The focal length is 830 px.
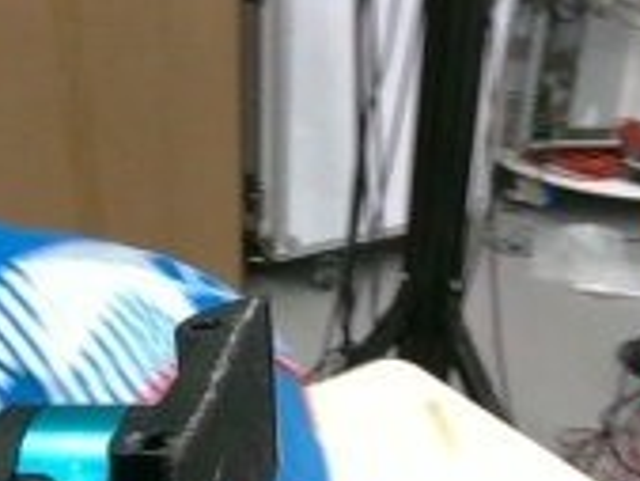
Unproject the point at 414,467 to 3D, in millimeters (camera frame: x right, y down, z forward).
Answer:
(62, 149, 527)

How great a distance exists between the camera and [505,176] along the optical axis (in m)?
2.958

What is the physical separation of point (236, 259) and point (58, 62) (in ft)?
1.996

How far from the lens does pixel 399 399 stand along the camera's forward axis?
0.629 metres

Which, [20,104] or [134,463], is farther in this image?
[20,104]

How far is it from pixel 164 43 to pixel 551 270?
4.168 ft

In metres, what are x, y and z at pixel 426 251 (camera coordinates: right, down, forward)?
(0.186, 0.021, 1.429)

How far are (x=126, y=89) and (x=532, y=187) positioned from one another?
1.608 m

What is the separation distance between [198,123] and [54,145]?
312 millimetres

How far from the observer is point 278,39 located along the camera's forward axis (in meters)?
1.878

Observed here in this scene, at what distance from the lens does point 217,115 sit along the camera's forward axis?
6.302 feet

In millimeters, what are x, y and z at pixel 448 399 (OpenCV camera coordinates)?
(101, 124, 629)

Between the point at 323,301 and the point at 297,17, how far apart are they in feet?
2.228

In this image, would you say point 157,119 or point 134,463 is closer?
point 134,463

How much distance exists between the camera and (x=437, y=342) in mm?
1481

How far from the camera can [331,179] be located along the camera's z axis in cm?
205.9

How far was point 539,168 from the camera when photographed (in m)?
2.871

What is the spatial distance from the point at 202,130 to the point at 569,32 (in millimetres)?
1668

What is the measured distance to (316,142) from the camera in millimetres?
1997

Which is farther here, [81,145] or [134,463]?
[81,145]

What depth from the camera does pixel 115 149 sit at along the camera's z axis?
1824 millimetres
